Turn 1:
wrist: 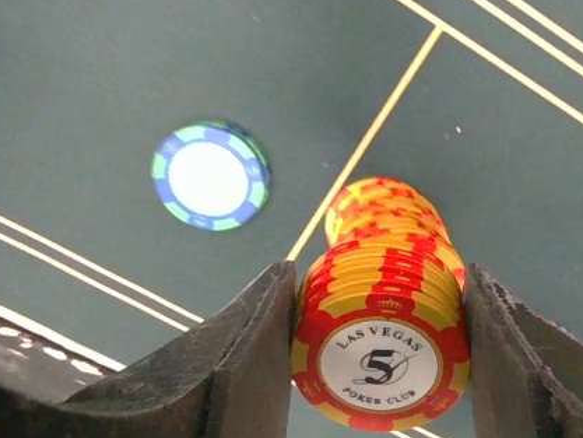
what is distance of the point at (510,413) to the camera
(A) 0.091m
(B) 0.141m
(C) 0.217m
(A)
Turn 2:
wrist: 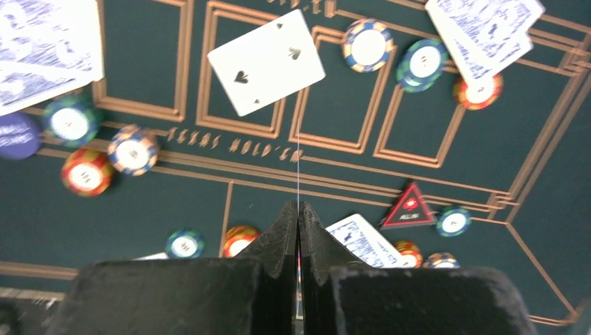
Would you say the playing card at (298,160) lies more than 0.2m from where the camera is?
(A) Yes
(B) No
(A)
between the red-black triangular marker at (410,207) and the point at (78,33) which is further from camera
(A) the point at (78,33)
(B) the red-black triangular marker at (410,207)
(B)
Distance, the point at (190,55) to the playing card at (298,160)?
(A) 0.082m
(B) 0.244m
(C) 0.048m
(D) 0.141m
(D)
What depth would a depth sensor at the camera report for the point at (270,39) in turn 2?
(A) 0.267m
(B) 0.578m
(A)
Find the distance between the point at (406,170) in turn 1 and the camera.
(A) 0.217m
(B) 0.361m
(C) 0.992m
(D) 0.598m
(A)
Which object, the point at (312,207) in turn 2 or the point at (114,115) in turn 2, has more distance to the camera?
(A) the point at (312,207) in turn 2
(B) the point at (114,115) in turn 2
(A)
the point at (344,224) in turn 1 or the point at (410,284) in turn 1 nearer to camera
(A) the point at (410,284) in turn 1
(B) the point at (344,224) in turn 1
(A)
